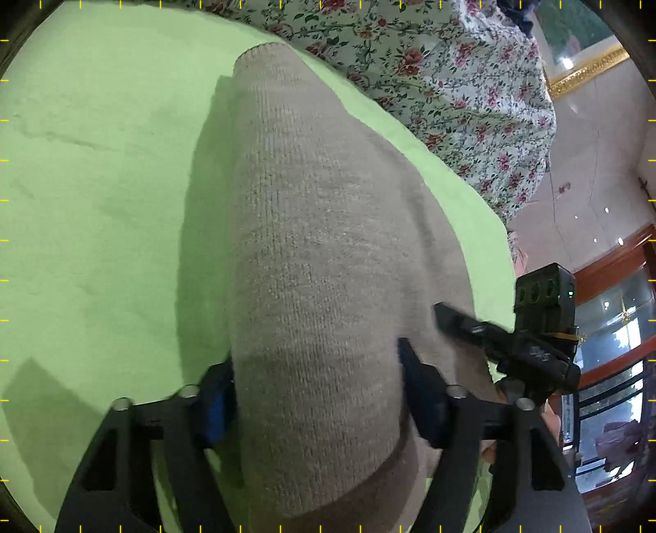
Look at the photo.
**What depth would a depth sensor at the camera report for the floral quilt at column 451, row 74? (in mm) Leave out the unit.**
229

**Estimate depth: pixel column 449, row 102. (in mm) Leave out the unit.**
278

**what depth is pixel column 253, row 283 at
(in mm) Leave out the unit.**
88

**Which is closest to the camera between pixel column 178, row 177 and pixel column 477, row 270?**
pixel column 178, row 177

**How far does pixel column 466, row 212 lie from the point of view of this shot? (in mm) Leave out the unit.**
380

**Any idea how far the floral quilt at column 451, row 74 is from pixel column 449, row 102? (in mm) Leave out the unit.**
53

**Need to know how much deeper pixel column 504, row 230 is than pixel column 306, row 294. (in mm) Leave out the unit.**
539

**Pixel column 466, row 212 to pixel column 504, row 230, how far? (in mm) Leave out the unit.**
394

